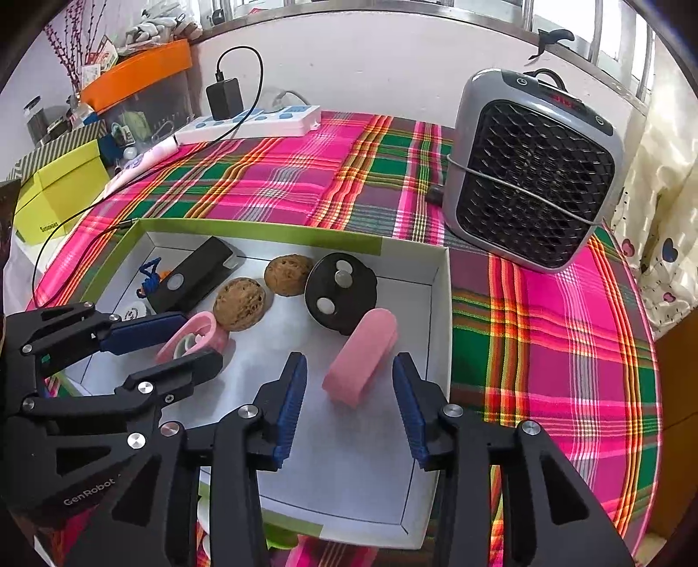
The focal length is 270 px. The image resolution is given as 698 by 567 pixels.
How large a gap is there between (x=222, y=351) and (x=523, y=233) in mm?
205

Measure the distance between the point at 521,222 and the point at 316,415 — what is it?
16.9 centimetres

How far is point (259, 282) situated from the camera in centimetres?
17.1

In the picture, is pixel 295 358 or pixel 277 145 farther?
pixel 277 145

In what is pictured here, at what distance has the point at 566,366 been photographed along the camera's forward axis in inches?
5.12

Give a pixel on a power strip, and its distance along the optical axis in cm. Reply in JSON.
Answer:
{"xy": [248, 124], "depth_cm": 30.9}

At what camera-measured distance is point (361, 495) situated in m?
0.100

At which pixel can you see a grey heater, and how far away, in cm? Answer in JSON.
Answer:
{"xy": [532, 183], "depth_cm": 12.4}

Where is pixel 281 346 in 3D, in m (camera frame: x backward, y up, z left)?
(-0.146, -0.031, 0.037)

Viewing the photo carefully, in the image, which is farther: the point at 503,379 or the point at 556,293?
the point at 556,293

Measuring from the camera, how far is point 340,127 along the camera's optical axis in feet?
1.087

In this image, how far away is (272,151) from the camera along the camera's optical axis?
0.287 meters

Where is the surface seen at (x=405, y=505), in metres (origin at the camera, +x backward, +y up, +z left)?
(-0.096, -0.101, -0.028)

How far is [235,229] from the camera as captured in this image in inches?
6.37

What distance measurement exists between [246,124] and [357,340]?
1.162 feet

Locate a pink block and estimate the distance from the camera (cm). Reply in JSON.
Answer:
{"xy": [361, 356], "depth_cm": 11.9}

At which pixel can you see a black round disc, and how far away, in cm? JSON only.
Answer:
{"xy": [340, 292], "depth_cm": 14.1}

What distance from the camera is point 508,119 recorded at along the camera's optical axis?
0.345ft

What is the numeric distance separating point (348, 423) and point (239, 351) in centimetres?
7.3

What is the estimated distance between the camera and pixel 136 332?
0.115 metres

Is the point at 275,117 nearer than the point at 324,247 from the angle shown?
No
